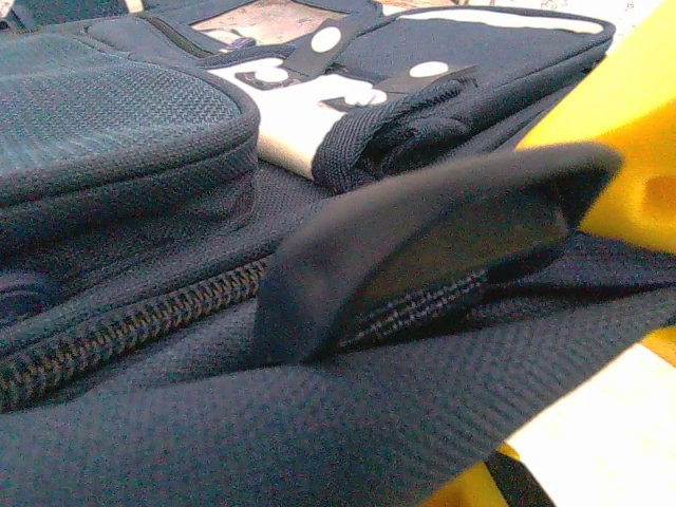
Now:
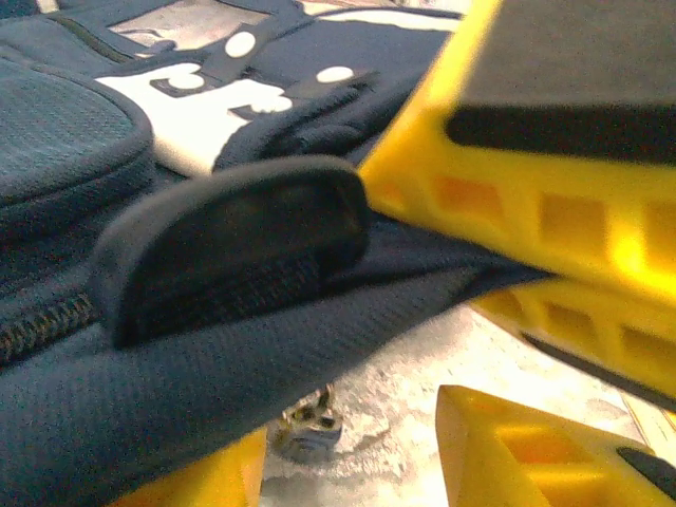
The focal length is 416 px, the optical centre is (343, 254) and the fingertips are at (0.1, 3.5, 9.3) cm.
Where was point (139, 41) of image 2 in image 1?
[219, 39]
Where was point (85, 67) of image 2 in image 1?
[172, 60]
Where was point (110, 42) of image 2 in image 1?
[192, 39]
